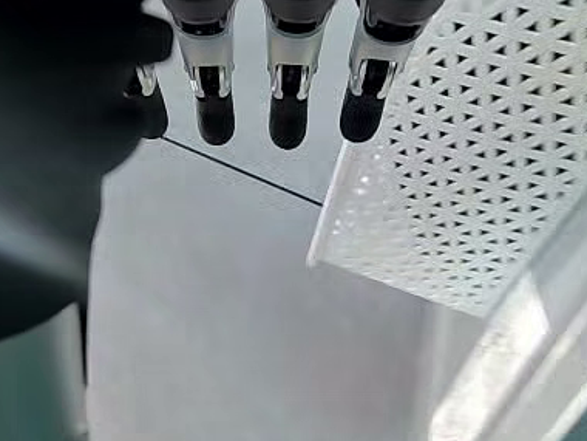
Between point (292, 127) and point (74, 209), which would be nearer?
point (74, 209)

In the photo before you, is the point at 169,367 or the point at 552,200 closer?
the point at 552,200

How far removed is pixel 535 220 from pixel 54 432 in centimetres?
34.1

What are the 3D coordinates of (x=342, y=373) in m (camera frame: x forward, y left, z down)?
(0.894, -0.088, 0.283)

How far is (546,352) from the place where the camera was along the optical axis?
0.26 metres

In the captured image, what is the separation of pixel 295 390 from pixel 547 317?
2.410 feet

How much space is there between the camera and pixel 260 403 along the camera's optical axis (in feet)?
3.22

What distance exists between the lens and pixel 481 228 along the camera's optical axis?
366mm

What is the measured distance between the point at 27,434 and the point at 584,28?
0.32 meters

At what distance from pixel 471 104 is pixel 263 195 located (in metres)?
0.58

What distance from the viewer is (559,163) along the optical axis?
0.32m

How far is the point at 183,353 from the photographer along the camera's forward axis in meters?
1.03

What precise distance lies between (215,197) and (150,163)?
0.521 feet

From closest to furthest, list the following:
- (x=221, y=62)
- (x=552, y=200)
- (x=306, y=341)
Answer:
(x=221, y=62) < (x=552, y=200) < (x=306, y=341)

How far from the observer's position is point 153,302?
1030mm

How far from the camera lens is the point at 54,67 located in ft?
0.17

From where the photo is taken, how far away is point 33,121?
52 mm

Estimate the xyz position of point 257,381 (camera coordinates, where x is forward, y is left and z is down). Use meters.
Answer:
(0.973, 0.075, 0.328)

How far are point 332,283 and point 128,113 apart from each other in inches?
32.00

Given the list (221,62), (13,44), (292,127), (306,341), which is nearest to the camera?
(13,44)

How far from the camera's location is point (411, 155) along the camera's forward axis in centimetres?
35.7

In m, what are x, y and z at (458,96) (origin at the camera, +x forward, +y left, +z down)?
(0.323, -0.105, -0.079)

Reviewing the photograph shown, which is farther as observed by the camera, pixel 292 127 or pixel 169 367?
pixel 169 367
